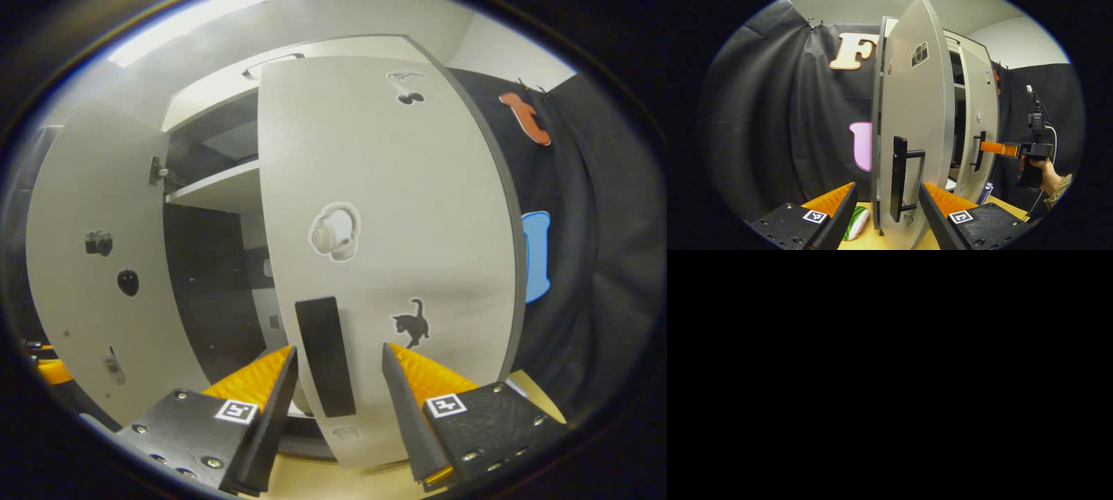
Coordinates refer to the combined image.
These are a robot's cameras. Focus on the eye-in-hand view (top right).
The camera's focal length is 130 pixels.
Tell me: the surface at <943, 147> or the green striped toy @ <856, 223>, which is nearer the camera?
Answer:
surface at <943, 147>
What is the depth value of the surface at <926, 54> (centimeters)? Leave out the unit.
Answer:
15.2
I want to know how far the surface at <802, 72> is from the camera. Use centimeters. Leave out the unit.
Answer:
52.6
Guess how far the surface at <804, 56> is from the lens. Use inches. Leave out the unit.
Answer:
20.4
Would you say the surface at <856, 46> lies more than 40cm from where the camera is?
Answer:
yes
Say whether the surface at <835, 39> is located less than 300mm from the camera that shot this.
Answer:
no
